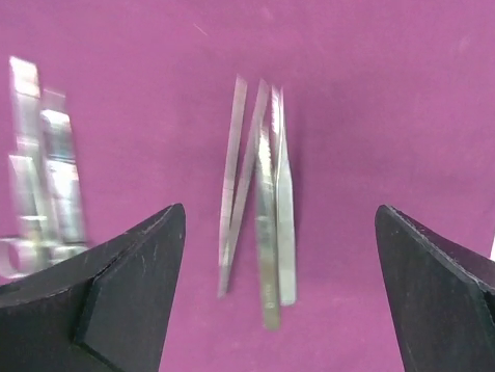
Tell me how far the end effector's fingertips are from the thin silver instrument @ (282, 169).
3.1 inches.
